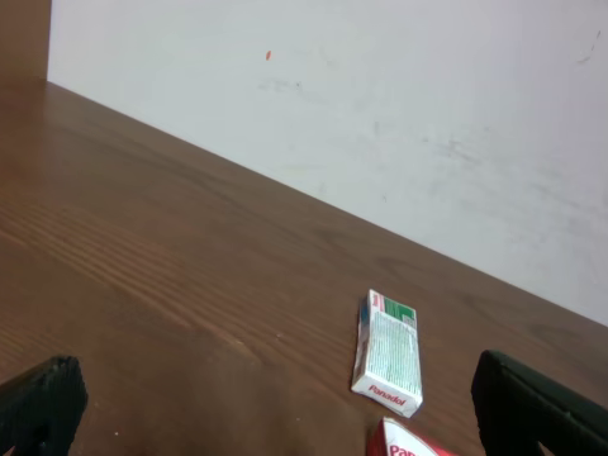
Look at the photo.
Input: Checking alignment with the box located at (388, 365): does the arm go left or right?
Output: From what I can see, right.
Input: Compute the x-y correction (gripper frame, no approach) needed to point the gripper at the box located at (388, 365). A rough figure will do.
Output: It's 0.09 m right and 0.17 m down in the gripper's frame.
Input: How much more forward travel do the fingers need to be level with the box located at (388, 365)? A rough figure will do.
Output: 0.17 m in the pointing direction.
